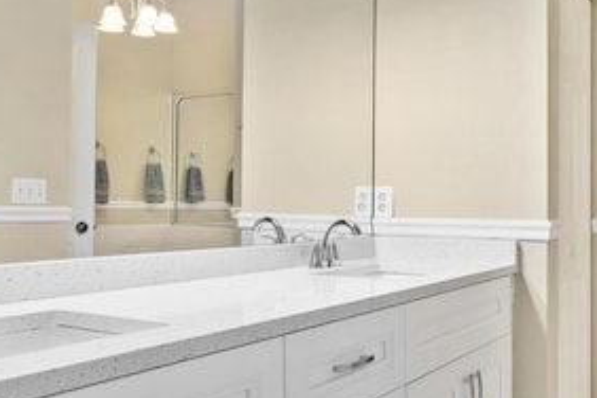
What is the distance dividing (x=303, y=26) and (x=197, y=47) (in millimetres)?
532

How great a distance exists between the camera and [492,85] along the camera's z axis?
2.19m

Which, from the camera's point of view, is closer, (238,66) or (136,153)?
(136,153)

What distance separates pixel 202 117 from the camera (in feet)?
6.17

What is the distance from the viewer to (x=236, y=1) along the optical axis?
79.7 inches

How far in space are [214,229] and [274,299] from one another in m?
0.62

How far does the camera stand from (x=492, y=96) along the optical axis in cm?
219

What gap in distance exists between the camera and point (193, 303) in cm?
134

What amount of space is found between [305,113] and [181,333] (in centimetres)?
145

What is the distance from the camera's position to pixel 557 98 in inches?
85.8

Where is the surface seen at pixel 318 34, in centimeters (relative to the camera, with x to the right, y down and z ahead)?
(8, -59, 234)

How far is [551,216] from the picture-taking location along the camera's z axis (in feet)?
6.95

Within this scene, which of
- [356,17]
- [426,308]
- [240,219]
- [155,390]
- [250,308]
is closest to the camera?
[155,390]

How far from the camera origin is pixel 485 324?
1.90 m

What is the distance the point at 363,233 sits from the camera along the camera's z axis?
94.8 inches

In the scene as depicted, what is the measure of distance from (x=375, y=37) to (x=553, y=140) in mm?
783

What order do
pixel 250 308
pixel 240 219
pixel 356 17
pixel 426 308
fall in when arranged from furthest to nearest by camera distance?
pixel 356 17 → pixel 240 219 → pixel 426 308 → pixel 250 308

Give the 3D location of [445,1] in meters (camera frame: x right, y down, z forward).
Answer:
(0.53, -0.71, 2.30)

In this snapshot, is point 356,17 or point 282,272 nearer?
point 282,272

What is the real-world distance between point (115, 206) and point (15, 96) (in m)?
0.36

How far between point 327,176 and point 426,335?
89 cm

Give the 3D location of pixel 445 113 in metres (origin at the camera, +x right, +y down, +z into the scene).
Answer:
(0.53, -0.31, 2.29)

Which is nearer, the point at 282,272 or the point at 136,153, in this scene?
the point at 136,153
